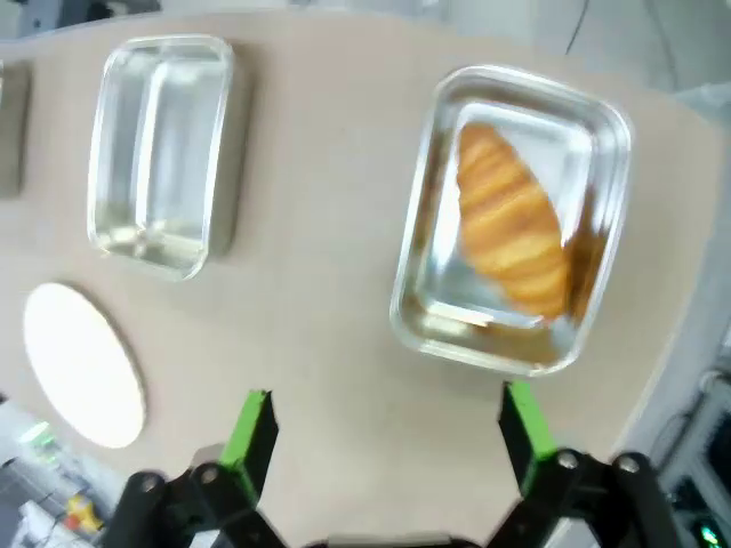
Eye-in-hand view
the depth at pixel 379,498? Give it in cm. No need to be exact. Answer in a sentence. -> From the lens, pixel 379,498 is about 38 centimeters away.
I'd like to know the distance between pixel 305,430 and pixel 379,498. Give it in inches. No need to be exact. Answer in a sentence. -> Pixel 305,430 and pixel 379,498 sit about 4 inches from each other.
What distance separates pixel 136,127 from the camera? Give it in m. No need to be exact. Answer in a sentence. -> Looking through the camera, pixel 136,127 is about 0.31 meters away.
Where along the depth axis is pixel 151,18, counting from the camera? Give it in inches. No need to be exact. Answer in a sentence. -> The camera sees pixel 151,18 at a depth of 11 inches.
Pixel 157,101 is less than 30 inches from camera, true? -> Yes
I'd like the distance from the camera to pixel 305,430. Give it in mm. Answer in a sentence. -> In this image, the depth of pixel 305,430 is roughly 371 millimeters.
